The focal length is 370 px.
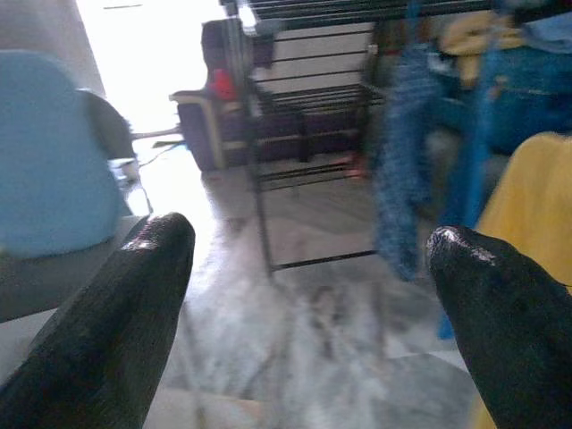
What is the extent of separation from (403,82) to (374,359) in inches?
27.25

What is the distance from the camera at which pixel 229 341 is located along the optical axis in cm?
104.0

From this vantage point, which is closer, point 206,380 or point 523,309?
point 523,309

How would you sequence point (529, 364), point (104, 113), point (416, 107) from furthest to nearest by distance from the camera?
point (104, 113), point (416, 107), point (529, 364)

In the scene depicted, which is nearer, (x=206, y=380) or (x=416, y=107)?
(x=416, y=107)

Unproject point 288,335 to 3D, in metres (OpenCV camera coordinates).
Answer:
(-0.001, 0.356, 1.044)

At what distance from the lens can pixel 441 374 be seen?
901mm

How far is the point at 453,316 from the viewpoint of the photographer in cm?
8.7

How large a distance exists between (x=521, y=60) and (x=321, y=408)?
992mm

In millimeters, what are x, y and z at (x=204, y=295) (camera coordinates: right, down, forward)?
(-285, 281, 1223)

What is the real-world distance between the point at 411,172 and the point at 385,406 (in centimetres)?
55.5

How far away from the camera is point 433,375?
2.953ft

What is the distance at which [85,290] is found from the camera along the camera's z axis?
0.066 meters

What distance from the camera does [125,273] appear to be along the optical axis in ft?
0.224

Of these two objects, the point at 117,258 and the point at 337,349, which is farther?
the point at 337,349

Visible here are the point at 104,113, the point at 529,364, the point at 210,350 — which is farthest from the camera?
the point at 210,350

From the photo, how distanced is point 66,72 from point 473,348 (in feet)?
3.170

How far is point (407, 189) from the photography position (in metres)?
0.707

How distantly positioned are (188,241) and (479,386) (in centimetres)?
7.7

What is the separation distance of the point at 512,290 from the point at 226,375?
0.993 metres

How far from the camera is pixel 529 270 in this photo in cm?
7.1

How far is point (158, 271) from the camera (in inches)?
2.93

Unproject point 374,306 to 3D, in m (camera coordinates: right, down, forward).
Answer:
(0.263, 0.289, 1.115)
